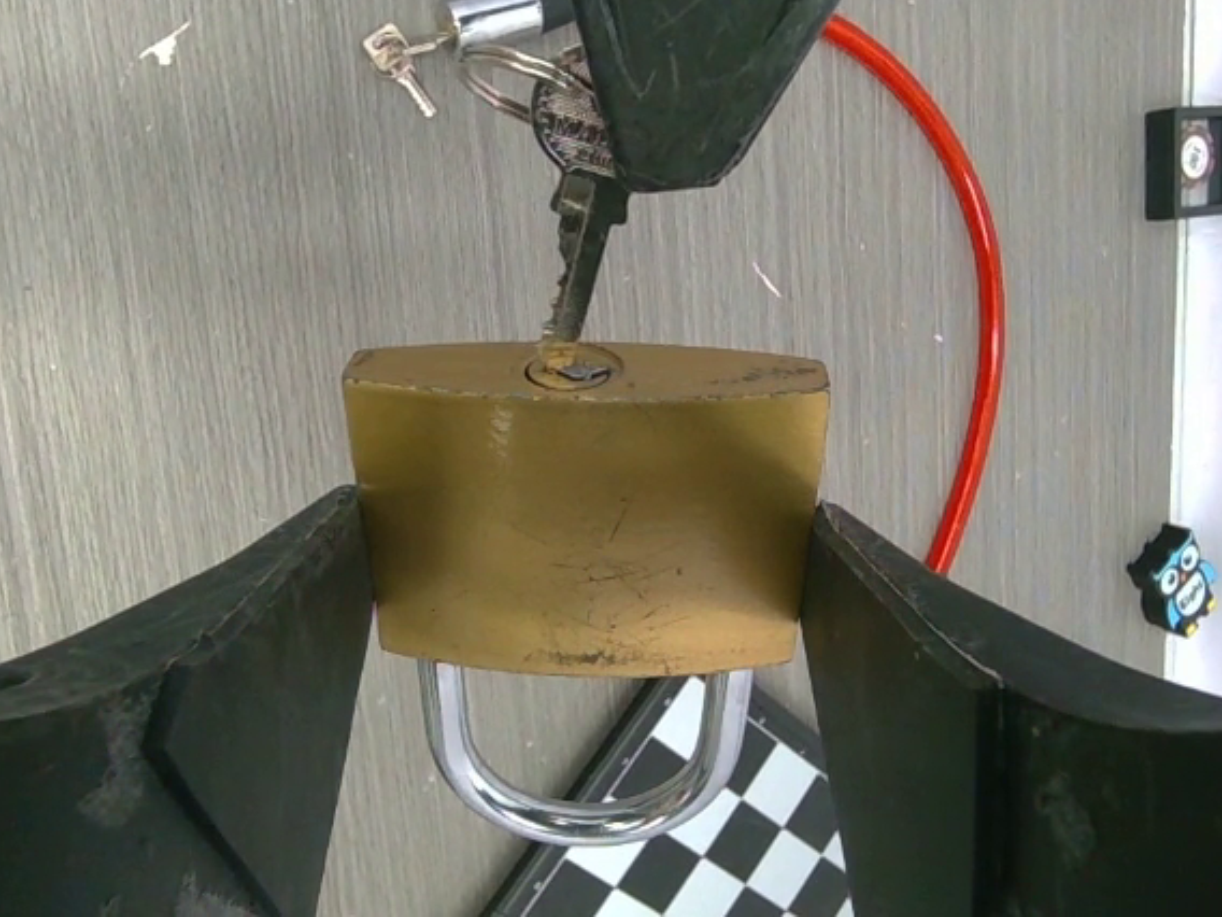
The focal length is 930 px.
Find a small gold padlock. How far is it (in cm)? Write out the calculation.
Location: (592, 485)
Edge pixels: (364, 506), (812, 513)
Size in pixels = √((812 − 364)² + (513 − 506)²) = 448 px
Real size ≈ 6.5 cm
Depth = focal length × real size ÷ size in pixels = 930 × 6.5 ÷ 448 = 13.5 cm
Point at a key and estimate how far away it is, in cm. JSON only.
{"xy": [390, 50], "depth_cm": 39.1}
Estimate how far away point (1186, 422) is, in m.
0.639
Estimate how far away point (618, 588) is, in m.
0.136
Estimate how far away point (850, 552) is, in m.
0.115
